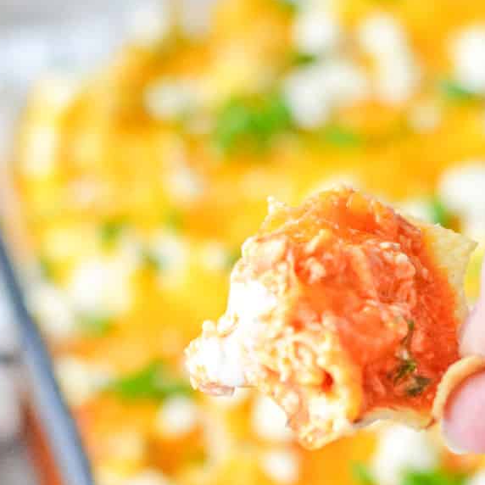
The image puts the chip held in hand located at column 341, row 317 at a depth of 40.7 centimetres.
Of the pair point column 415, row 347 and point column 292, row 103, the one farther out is point column 292, row 103.
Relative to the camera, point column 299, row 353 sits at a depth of 40.5 centimetres.
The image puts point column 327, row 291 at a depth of 40.8 centimetres.
